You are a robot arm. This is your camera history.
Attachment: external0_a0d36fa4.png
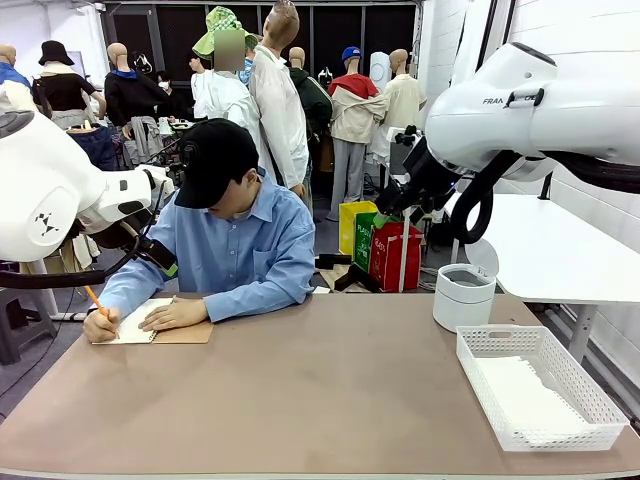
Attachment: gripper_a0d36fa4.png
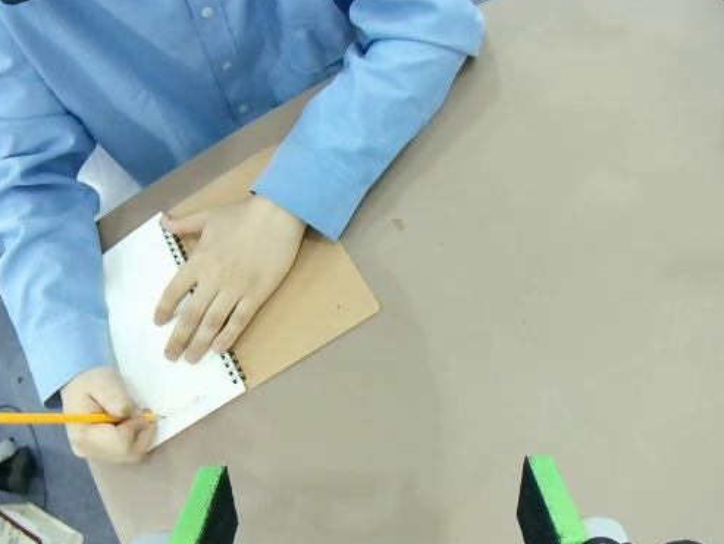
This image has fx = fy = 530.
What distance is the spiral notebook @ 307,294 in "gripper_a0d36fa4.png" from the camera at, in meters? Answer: 0.473 metres
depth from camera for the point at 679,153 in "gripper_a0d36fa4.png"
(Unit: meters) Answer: 0.460 metres
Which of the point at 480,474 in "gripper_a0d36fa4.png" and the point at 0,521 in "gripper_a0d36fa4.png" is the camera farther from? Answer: the point at 0,521 in "gripper_a0d36fa4.png"
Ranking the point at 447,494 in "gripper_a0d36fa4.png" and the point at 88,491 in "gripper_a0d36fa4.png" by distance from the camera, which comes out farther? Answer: the point at 88,491 in "gripper_a0d36fa4.png"
